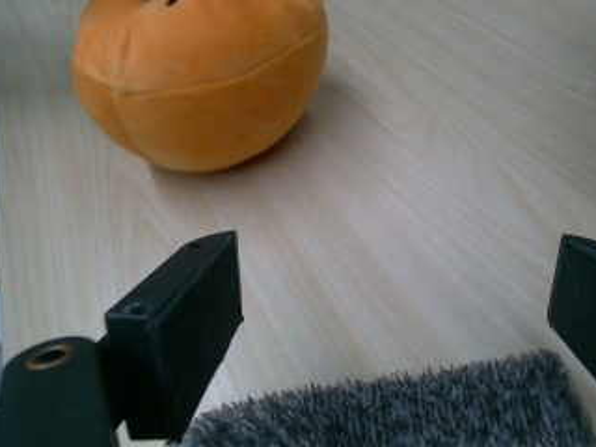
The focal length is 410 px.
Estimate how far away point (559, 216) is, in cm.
20.6
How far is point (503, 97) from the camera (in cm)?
27.3
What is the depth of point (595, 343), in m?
0.086
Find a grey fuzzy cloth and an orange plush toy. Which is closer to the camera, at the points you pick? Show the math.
Grey fuzzy cloth: at (500, 403), depth ≈ 13.9 cm
Orange plush toy: at (198, 69), depth ≈ 17.7 cm
Depths: 13.9 < 17.7
Closer: grey fuzzy cloth
